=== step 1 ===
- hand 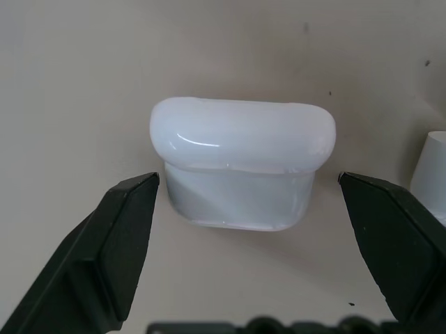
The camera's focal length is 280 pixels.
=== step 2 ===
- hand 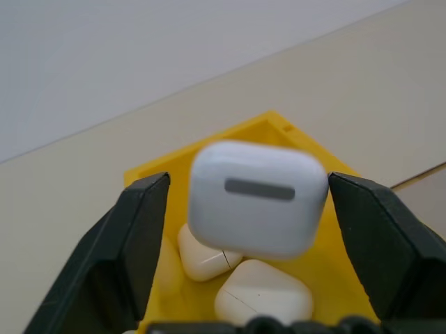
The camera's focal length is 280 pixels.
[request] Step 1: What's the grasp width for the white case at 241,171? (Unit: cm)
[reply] My estimate is 4.4 centimetres.
